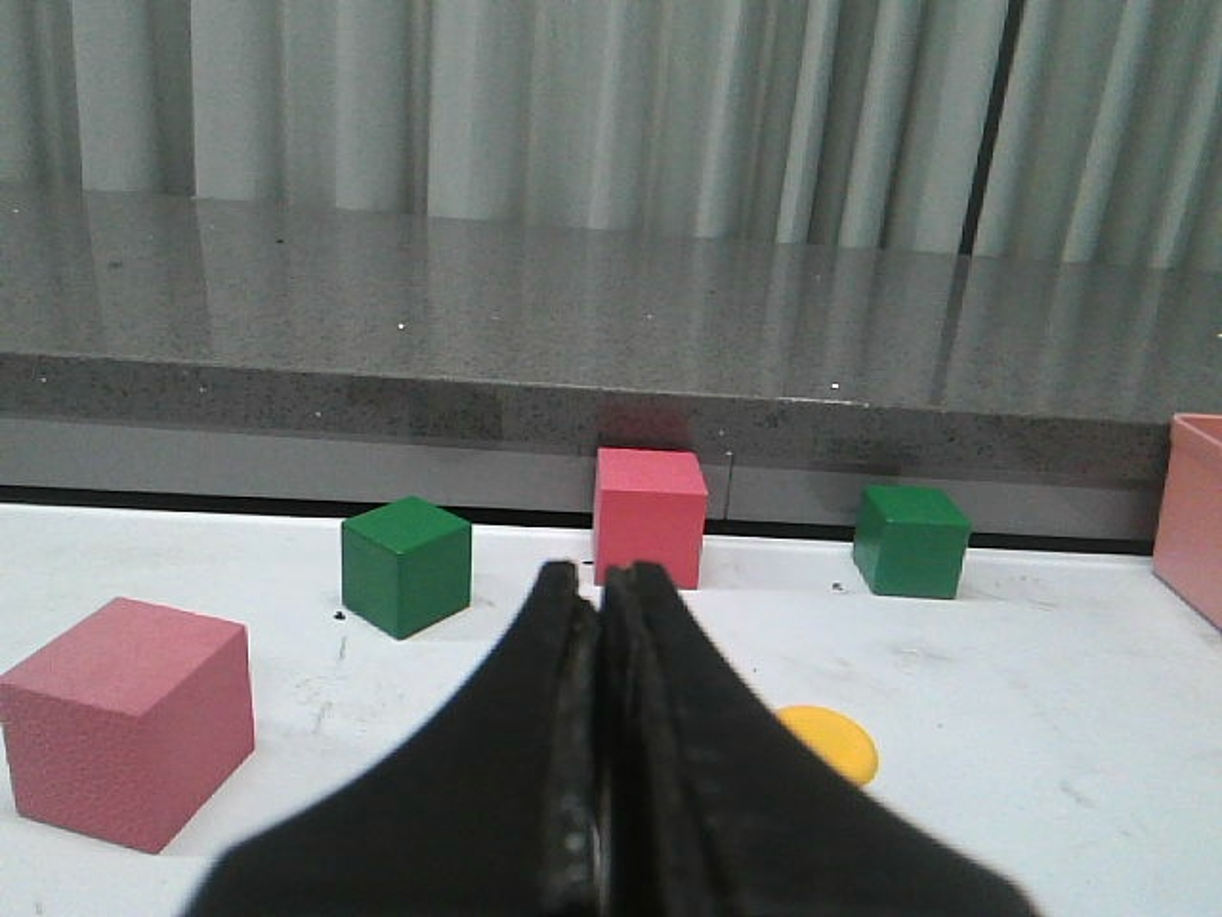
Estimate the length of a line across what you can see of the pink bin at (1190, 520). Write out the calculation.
Actual span ≈ 10.9 cm
Opposite edges: (1187, 415), (1187, 600)
Apparent span = 600 − 415 = 185 px
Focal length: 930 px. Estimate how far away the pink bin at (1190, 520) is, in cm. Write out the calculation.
Depth = focal length × actual span ÷ apparent span = 930 × 10.9 ÷ 185 = 54.8 cm
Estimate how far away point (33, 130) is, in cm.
110.5
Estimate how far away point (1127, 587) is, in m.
0.57
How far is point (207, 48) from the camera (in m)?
1.06
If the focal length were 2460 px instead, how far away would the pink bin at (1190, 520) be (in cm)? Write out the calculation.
Depth = focal length × actual span ÷ apparent span = 2460 × 10.9 ÷ 185 = 144.9 cm
